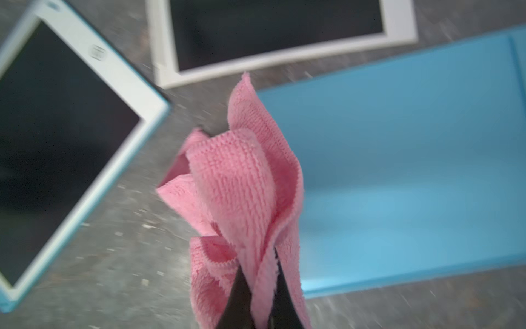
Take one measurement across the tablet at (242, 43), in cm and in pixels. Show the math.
True size ≈ 26.3 cm
Opposite edges: (150, 43), (401, 43)
Size in the image = 401 - 150 = 251 px
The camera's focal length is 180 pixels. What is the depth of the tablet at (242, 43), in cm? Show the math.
Distance = focal length · true size / size in the image = 180 · 26.3 / 251 = 18.9 cm
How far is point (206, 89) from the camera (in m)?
0.199
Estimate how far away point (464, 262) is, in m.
0.168
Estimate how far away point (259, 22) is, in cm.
19.3
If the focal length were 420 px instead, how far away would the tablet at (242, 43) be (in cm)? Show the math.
Distance = focal length · true size / size in the image = 420 · 26.3 / 251 = 44.0 cm
